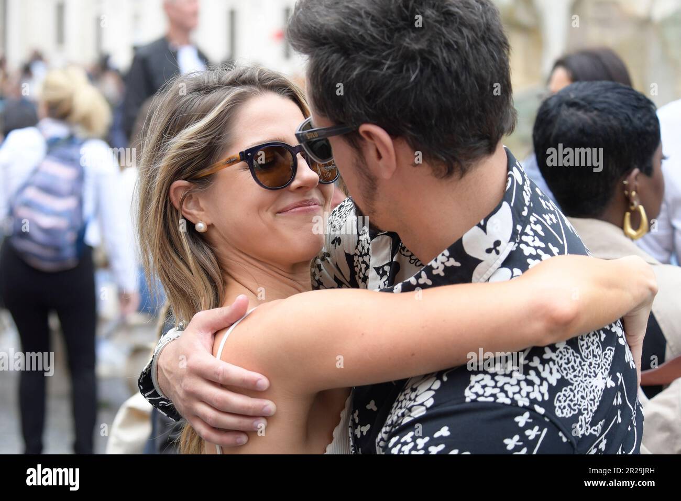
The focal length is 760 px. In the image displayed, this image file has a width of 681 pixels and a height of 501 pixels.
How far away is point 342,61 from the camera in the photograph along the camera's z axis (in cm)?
147

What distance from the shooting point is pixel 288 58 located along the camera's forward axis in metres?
2.36

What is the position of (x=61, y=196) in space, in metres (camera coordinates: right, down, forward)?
(-1.63, -0.31, 4.45)

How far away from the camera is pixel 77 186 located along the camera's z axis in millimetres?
4504

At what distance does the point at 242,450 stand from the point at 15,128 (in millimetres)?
6456

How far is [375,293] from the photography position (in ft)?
5.07

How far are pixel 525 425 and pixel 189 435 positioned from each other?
1.09m

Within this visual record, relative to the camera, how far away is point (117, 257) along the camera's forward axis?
205 inches

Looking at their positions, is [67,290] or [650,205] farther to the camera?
[67,290]

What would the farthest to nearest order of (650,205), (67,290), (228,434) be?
(67,290), (650,205), (228,434)

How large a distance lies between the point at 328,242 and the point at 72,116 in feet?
10.3

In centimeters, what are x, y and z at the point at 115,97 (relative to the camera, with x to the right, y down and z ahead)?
(-318, -216, 1080)

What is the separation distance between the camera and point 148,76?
18.2 feet

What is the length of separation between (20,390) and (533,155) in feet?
11.3

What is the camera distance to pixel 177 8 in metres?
5.58

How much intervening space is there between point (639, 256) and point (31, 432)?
3982 mm

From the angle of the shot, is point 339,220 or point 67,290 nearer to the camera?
point 339,220

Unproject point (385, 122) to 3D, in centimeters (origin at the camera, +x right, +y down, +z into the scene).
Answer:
(9, -25, 149)

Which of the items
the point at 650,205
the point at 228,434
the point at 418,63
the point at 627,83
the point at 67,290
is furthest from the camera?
the point at 67,290

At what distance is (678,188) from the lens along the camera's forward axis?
3164mm

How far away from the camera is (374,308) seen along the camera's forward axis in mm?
1497

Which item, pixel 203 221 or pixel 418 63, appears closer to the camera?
pixel 418 63

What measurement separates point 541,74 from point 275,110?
823cm
